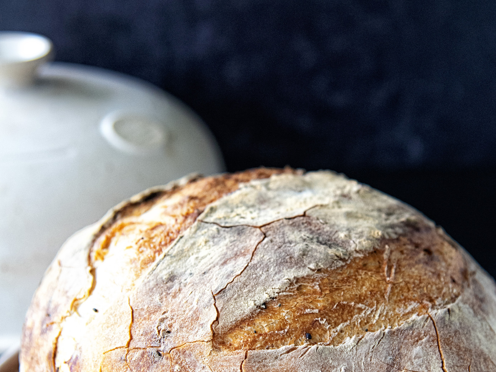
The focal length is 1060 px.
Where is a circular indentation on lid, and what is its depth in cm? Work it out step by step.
Position in the image: (133, 132)
Edges: (99, 125), (167, 140)
Span in pixels = sqrt((167 - 99)**2 + (140 - 125)**2) = 70 px
Physical span ~ 4.0 cm
Depth = focal length * physical span / span in pixels = 1060 * 4.0 / 70 = 60.6 cm
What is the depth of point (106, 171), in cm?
58.9
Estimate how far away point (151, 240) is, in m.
0.430
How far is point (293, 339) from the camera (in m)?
0.394
